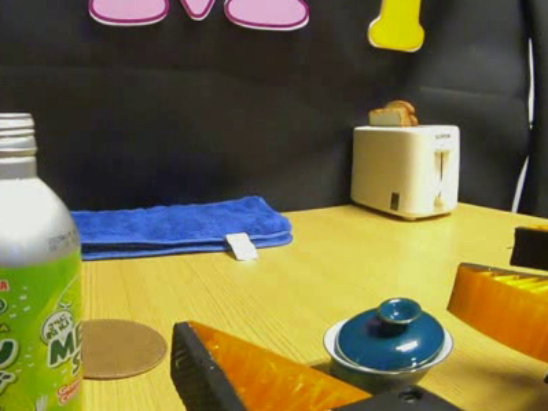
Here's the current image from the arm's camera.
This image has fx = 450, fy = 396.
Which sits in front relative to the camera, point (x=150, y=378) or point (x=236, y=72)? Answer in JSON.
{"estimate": "point (x=150, y=378)"}

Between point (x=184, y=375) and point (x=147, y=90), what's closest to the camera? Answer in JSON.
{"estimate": "point (x=184, y=375)"}

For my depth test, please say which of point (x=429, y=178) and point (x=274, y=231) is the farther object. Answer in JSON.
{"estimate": "point (x=429, y=178)"}

